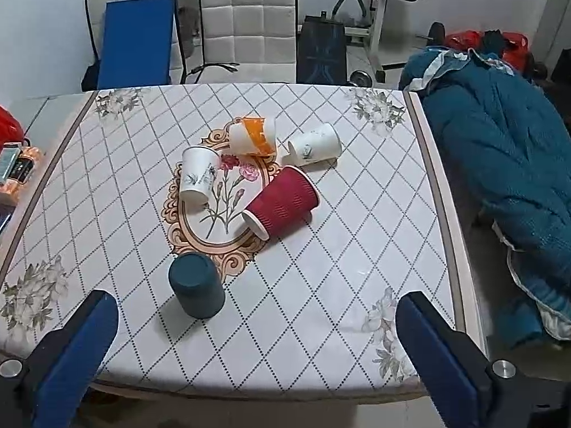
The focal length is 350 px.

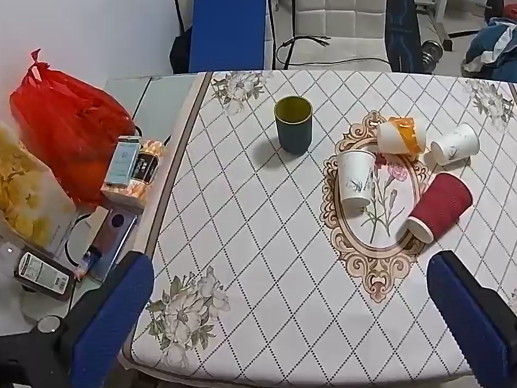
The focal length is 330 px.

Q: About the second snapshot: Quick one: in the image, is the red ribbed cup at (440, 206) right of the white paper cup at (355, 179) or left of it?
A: right
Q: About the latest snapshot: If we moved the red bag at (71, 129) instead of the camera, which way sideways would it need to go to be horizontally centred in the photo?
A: right
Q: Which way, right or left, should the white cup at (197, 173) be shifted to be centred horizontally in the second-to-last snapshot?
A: right
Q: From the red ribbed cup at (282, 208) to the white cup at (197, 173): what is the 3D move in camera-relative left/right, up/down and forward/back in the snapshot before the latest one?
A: left by 140 mm / up by 57 mm / forward by 55 mm
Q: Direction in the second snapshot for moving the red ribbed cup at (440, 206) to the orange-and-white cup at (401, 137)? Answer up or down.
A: up
